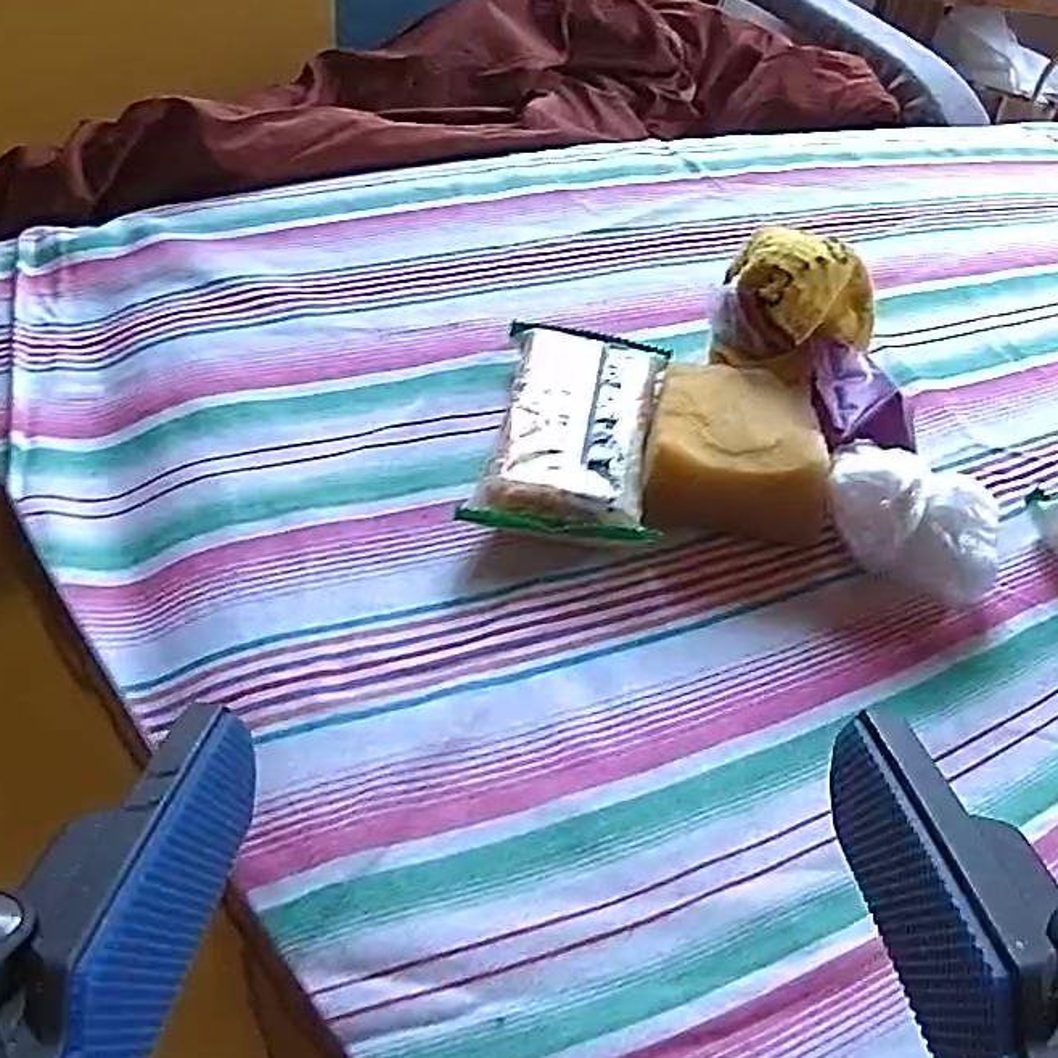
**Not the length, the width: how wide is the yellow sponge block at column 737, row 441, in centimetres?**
About 5.8 cm

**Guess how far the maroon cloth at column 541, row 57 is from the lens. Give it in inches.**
About 24.6 in

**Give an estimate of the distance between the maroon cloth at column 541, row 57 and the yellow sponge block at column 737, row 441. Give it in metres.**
About 0.410 m

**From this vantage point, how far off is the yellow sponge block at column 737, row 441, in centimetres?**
About 31.4 cm

